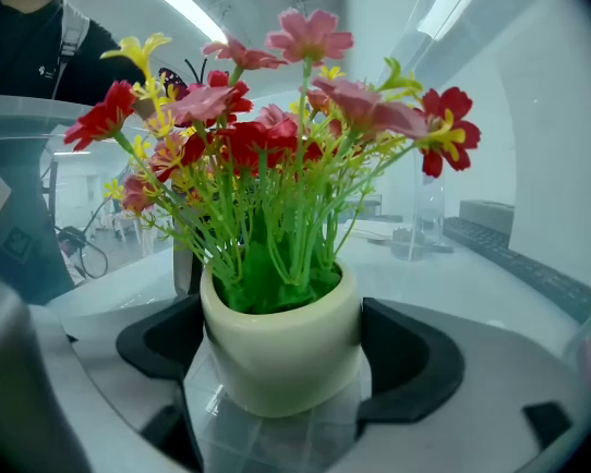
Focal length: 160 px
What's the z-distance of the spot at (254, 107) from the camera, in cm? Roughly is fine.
248 cm

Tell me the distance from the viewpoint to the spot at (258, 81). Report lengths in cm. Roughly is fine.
225 cm

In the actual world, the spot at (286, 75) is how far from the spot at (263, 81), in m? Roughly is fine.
0.45 m

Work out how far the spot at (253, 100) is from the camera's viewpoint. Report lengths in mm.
2428 mm

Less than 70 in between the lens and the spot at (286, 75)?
No

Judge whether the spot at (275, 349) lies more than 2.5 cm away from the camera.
Yes

